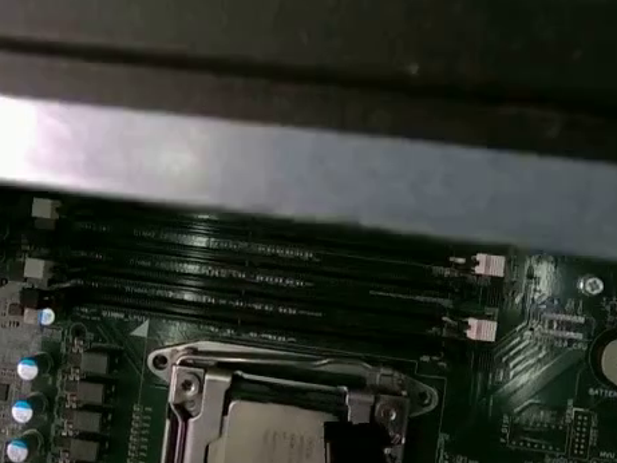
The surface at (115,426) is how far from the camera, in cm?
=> approximately 19.2cm
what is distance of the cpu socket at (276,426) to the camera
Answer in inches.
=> approximately 7.1in
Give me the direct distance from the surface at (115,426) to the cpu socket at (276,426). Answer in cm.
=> approximately 6.0cm
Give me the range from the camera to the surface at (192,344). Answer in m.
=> approximately 0.189m
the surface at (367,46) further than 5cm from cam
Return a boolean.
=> false
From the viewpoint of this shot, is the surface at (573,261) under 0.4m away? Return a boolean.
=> true
